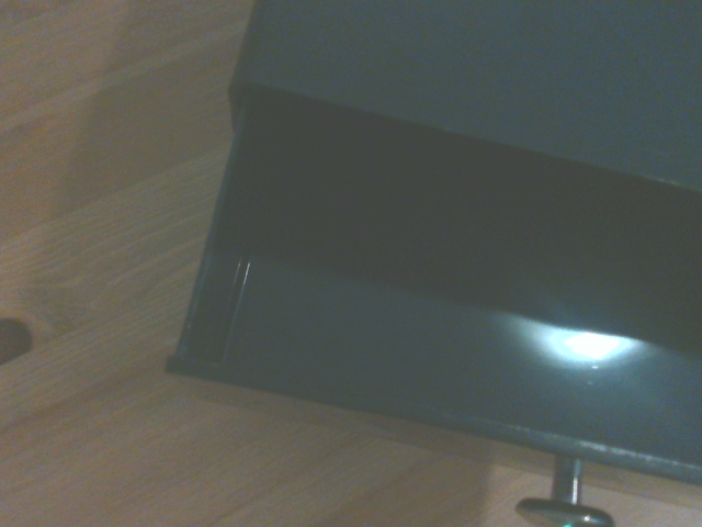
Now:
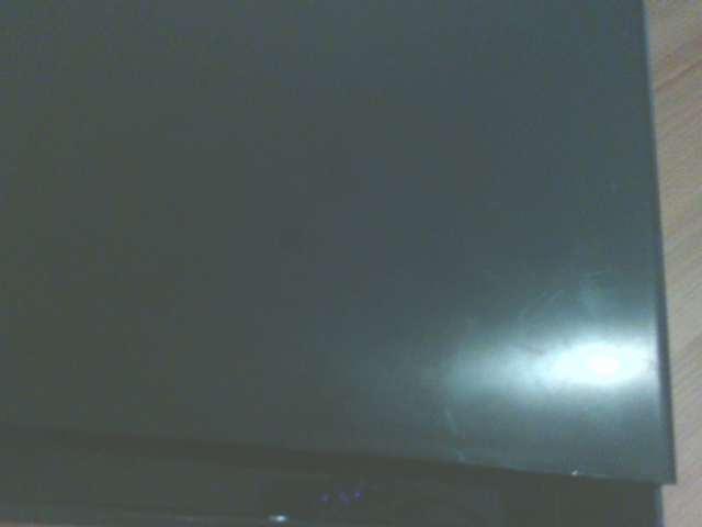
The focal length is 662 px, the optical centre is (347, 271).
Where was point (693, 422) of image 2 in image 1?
out of view
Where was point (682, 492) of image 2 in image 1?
out of view
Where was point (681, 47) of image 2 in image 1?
out of view
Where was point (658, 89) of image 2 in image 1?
out of view
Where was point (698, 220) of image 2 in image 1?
out of view
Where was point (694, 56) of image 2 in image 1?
out of view
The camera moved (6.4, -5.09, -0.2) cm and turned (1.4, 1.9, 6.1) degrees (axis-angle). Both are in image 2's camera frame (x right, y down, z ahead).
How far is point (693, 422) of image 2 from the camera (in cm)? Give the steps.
Same point in image 1: out of view, so can't triangulate
Estimated depth ~ 29.9 cm
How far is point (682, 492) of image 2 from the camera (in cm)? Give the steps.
Same point in image 1: out of view, so can't triangulate
Estimated depth ~ 28.8 cm
